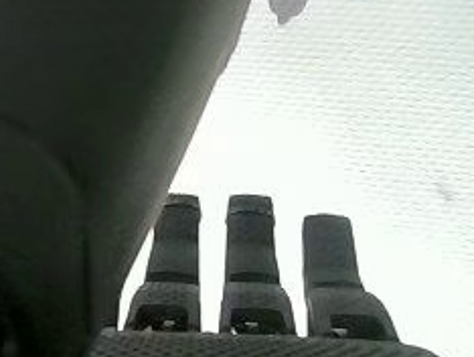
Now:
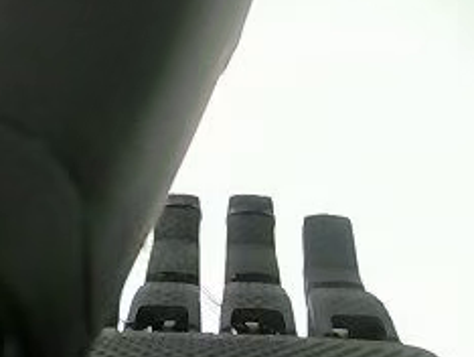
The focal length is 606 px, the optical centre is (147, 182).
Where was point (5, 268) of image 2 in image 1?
on the gripper
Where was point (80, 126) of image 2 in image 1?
on the gripper
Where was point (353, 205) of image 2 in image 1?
hidden
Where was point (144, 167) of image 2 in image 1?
on the gripper
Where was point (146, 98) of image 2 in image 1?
on the gripper
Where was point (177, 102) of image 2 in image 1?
on the gripper
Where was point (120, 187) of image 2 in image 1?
on the gripper
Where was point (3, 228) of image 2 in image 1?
on the gripper
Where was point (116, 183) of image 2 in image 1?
on the gripper
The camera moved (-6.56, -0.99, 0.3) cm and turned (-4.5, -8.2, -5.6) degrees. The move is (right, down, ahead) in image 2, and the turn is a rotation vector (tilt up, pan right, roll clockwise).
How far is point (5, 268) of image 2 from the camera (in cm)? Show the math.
Same point in image 1: it moves with the camera, so can't triangulate
Estimated depth ≈ 5.1 cm
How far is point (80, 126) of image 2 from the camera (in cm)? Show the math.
Same point in image 1: it moves with the camera, so can't triangulate
Estimated depth ≈ 5.7 cm
